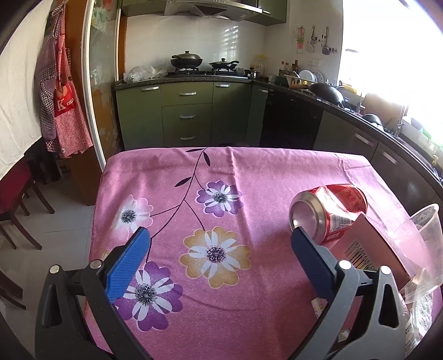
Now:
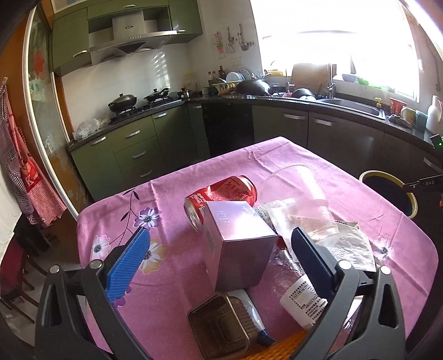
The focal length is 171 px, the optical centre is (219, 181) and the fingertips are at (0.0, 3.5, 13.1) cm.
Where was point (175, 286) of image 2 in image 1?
[261, 316]
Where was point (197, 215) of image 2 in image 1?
[322, 219]
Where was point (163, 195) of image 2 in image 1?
[244, 171]
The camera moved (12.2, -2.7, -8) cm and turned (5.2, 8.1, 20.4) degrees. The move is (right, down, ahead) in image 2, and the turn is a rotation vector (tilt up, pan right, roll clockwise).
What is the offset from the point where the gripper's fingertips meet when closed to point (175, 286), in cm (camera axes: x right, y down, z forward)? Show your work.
In image 1: (261, 316)
Lens distortion: too large to triangulate
Depth ≈ 19.0 cm
Right of the camera ≈ -5.9 cm
Down from the camera ≈ 14.0 cm
Offset = (right, down, depth) - fingertips = (-5.9, 14.0, 19.0) - (0.0, 3.5, 13.1) = (-5.9, 10.5, 5.9) cm
Is that point where the fingertips would close? no
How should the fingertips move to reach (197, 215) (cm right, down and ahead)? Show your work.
In image 1: (322, 219)
Lens distortion: too large to triangulate
Depth ≈ 22.8 cm
Right of the camera ≈ -3.1 cm
Down from the camera ≈ 4.6 cm
Offset = (right, down, depth) - fingertips = (-3.1, 4.6, 22.8) - (0.0, 3.5, 13.1) = (-3.1, 1.1, 9.7) cm
Is that point where the fingertips would close? no
